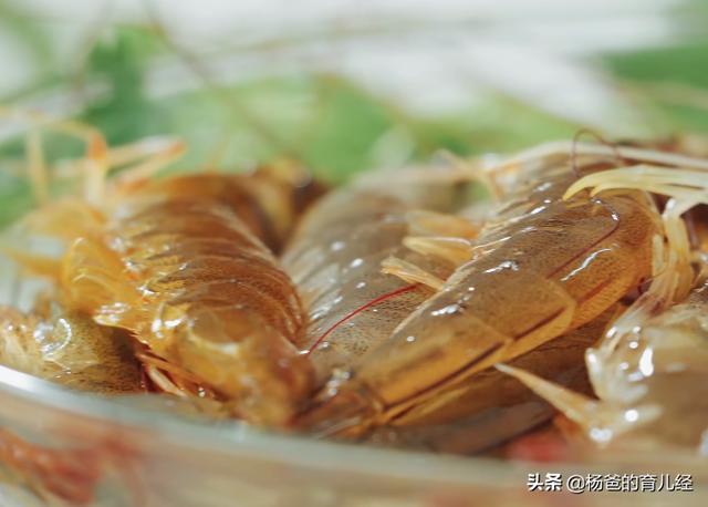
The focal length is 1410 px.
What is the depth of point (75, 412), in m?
0.235
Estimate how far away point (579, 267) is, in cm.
27.4
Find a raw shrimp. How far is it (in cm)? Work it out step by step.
Position in the image: (500, 298)
Edges: (324, 431), (639, 192)
Size in the image = sqrt((639 - 324)**2 + (431 - 192)**2) = 395 px
Actual size ~ 7.5 cm
Depth = focal length * actual size / size in the image = 1410 * 7.5 / 395 = 26.8 cm
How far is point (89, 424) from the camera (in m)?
0.236
